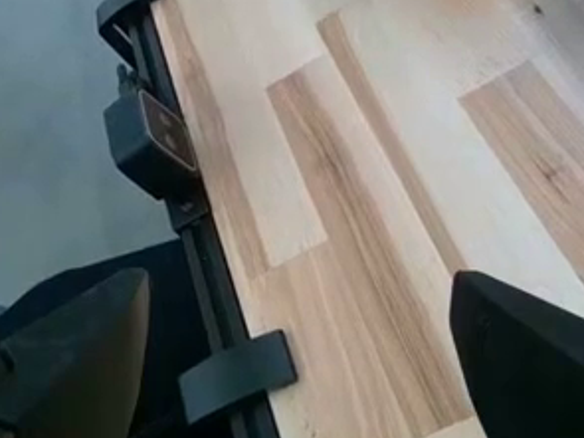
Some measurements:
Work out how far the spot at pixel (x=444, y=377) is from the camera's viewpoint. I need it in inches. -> 10.8 inches.
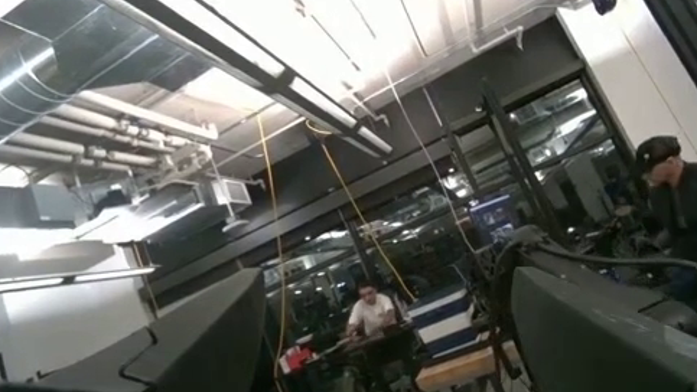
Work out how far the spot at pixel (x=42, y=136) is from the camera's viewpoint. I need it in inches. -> 132.2 inches.
